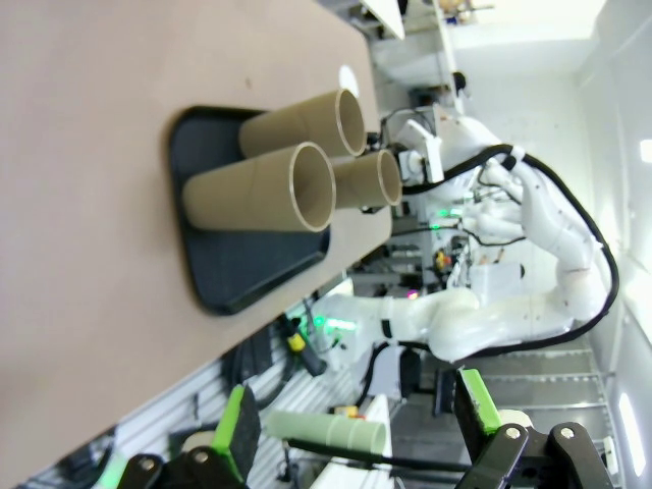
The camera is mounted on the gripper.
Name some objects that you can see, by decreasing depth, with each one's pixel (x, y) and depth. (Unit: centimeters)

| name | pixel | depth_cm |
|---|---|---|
| light green cylinder | [327, 430] | 67.9 |
| brown cardboard tube | [374, 179] | 52.7 |
| black plastic tray | [230, 271] | 47.4 |
| brown cardboard tube | [333, 120] | 41.0 |
| brown cardboard tube | [290, 188] | 31.7 |

